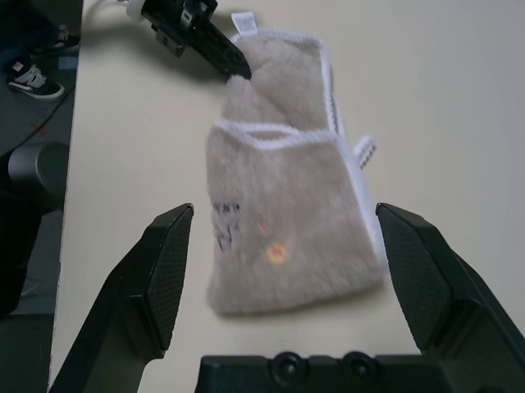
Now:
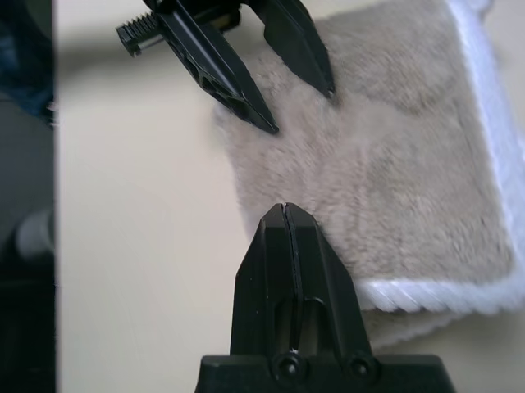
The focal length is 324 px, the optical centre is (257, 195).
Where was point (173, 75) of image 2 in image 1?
[170, 70]
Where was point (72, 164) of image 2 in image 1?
[83, 111]
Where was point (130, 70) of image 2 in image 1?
[139, 58]
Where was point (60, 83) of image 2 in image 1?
[81, 52]
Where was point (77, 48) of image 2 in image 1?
[99, 31]
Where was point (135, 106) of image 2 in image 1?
[139, 83]
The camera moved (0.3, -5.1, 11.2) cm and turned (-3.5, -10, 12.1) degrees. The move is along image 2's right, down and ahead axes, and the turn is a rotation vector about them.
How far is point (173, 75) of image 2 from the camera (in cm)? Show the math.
Same point in image 1: (170, 70)
Lens distortion: small
With the camera's turn undone = (170, 70) rotated by (3.5, 10, -12.1) degrees = (201, 67)
Parallax in x = 201 - 173 = 28 px
Pixels from centre = 201 - 257 = -56 px
Depth = (focal length * move right - pixels from centre * move ahead) / parallax = (324 * 0.3 - (-56) * 11.2) / 28 = (97.2 - (-627.2)) / 28 = 724.4 / 28 = 25.9 cm
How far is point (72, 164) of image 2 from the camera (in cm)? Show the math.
Same point in image 1: (83, 111)
Lens distortion: small
With the camera's turn undone = (83, 111) rotated by (3.5, 10, -12.1) degrees = (134, 127)
Parallax in x = 134 - 72 = 62 px
Pixels from centre = 134 - 257 = -123 px
Depth = (focal length * move right - pixels from centre * move ahead) / parallax = (324 * 0.3 - (-123) * 11.2) / 62 = (97.2 - (-1377.6)) / 62 = 1474.8 / 62 = 23.8 cm
